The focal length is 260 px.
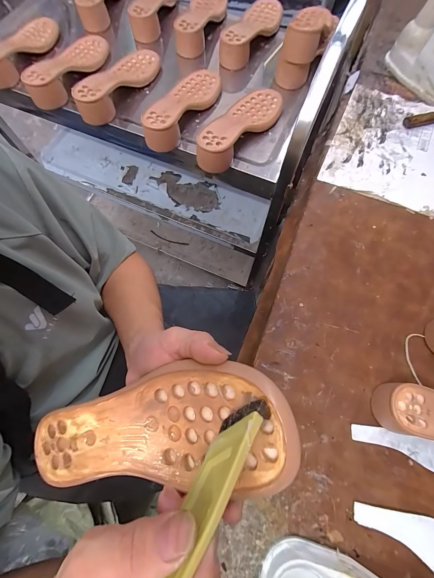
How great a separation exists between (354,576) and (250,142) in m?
0.657

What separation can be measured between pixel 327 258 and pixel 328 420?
10.33 inches

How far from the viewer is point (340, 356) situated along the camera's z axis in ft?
1.331

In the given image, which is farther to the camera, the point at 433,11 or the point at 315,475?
the point at 433,11

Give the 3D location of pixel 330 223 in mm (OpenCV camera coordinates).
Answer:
(213, -124, 488)

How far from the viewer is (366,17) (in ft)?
2.533

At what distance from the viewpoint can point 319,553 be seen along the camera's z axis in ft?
1.035

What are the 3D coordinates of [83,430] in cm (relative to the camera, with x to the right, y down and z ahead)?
(-11.6, 12.3, 22.6)

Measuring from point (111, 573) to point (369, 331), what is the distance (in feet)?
1.396

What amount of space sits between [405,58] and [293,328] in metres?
0.709

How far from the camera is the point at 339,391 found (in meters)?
0.388

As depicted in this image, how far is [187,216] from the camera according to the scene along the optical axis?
78.6cm

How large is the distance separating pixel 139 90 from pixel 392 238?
1.989ft

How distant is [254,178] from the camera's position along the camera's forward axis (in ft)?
1.604

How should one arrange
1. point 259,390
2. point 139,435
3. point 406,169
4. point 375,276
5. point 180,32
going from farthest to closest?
point 180,32
point 406,169
point 375,276
point 139,435
point 259,390

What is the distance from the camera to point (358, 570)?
0.306 metres

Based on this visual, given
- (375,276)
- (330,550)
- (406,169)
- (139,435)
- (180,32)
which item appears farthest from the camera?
(180,32)

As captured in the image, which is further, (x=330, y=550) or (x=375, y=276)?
(x=375, y=276)

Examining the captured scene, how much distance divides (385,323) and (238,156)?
39.7 centimetres

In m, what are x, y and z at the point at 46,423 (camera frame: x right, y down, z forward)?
(-0.163, 0.128, 0.247)

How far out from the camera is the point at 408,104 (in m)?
0.582

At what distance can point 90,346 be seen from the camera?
338mm

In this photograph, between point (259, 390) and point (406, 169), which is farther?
point (406, 169)
